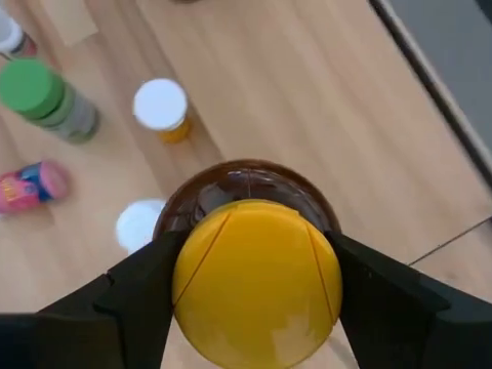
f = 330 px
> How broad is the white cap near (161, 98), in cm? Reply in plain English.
4.5 cm or so.
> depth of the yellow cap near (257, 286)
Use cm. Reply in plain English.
Close to 8.5 cm.
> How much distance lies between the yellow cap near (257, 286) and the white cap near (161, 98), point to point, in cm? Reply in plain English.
Approximately 22.9 cm.
